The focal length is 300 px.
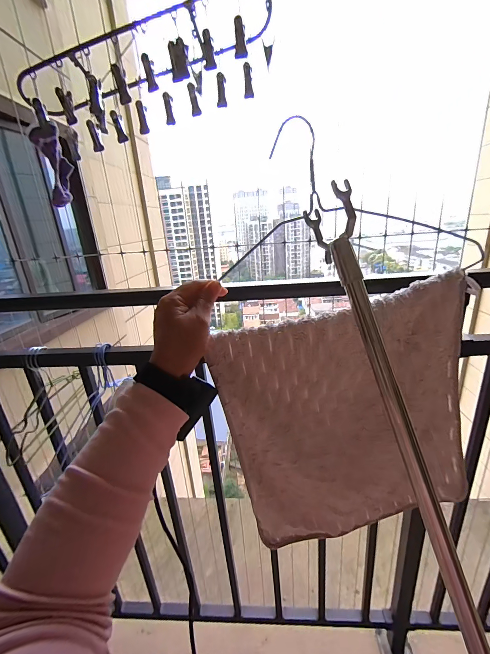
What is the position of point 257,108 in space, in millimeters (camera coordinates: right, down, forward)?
(22, -400, 544)

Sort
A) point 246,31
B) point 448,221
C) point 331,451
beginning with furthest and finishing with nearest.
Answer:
point 448,221 → point 246,31 → point 331,451

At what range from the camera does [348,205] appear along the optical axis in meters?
0.289

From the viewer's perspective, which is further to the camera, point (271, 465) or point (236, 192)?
point (236, 192)

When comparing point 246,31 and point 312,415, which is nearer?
point 312,415

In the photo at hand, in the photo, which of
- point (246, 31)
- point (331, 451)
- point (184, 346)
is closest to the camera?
point (184, 346)

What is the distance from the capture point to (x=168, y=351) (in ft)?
0.988

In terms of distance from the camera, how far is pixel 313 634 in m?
0.966

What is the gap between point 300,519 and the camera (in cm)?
43.5

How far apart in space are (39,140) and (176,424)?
585 mm

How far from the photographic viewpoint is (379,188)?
581 mm

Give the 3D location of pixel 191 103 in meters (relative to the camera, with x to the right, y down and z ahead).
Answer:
(-0.097, -0.410, 0.544)

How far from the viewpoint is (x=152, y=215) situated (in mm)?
634

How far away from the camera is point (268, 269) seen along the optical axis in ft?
1.895

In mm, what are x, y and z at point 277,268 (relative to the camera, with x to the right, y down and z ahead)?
(63, -113, 577)

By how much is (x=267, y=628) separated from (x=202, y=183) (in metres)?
1.339

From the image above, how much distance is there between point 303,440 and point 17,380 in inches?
31.18

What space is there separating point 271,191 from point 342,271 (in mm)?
367

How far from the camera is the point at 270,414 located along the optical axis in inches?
15.01

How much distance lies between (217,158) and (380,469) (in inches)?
24.06

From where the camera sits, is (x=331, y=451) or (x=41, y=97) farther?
(x=41, y=97)

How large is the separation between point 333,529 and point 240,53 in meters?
0.745

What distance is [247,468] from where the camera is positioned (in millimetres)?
400
